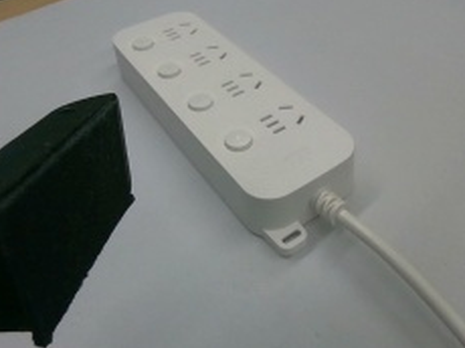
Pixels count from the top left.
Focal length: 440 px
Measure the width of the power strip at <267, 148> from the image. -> roughly 2.9 in
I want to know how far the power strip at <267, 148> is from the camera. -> roughly 9.2 in
